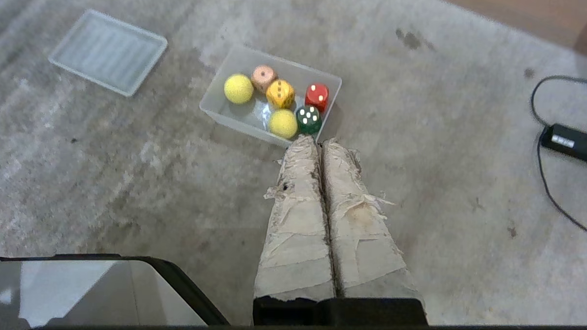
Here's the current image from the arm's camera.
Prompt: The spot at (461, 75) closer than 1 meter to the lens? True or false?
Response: true

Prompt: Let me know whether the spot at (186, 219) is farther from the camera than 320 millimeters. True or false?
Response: true

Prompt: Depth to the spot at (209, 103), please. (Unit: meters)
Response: 0.709 meters

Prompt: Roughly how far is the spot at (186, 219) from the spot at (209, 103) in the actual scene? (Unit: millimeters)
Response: 262 millimeters

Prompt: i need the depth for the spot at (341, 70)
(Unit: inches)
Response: 29.6 inches

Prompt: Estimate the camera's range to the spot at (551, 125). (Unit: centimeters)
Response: 67.0 centimeters

